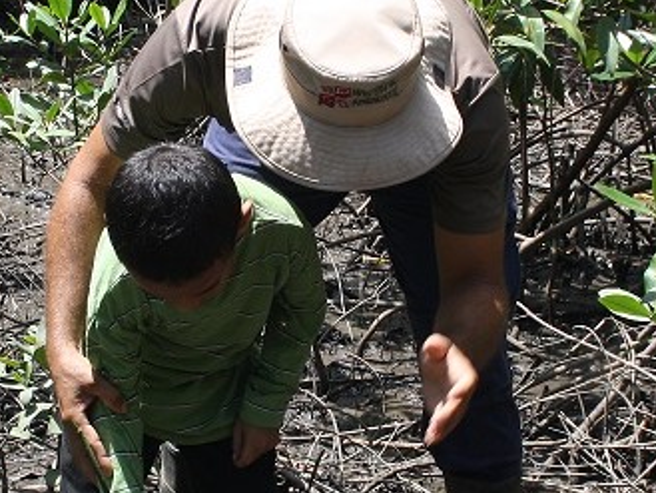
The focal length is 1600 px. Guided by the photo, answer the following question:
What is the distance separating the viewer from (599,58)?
11.3 ft

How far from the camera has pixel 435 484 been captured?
3.65 m

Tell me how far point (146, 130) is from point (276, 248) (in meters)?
0.29

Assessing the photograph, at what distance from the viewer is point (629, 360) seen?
11.7 ft

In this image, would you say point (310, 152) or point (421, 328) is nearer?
point (310, 152)

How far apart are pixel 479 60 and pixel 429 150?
0.81ft

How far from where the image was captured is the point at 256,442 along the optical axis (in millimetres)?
2479

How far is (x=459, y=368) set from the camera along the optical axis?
2414 millimetres

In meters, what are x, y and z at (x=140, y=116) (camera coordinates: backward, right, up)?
(-2.45, -0.29, 0.20)

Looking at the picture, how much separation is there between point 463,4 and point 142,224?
0.80 meters

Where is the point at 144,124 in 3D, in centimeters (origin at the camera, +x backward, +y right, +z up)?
(-246, -28, 19)

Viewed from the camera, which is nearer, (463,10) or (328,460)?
(463,10)

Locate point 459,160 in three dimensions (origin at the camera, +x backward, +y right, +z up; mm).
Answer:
(-2401, 197, 128)

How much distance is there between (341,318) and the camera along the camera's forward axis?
434cm

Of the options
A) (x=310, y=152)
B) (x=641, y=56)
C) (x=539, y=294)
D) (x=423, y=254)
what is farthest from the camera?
(x=539, y=294)

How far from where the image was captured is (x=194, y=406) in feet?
8.21

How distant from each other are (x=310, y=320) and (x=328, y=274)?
6.79ft

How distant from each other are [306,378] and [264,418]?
1.64 m

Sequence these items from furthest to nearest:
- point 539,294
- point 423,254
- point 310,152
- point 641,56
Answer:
point 539,294 > point 641,56 > point 423,254 > point 310,152

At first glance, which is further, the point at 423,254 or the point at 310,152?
the point at 423,254

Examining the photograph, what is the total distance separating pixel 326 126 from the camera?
89.3 inches

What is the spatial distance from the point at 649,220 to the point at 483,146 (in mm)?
2302

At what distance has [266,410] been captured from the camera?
247 centimetres
